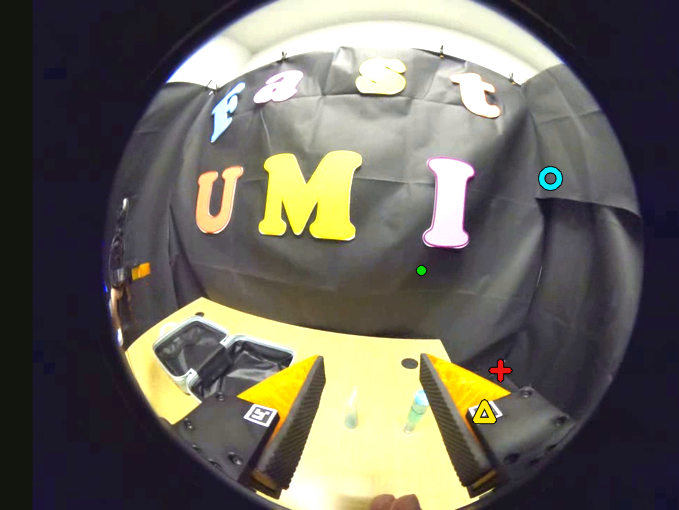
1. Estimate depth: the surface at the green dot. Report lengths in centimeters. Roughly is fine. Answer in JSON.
{"value_cm": 72}
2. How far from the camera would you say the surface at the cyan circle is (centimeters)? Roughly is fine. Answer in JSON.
{"value_cm": 54}
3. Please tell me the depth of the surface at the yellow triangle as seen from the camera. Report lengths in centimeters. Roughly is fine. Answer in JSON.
{"value_cm": 5}
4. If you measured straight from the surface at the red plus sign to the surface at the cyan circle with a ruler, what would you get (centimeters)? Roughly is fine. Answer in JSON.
{"value_cm": 96}
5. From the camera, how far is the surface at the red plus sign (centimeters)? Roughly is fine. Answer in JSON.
{"value_cm": 74}
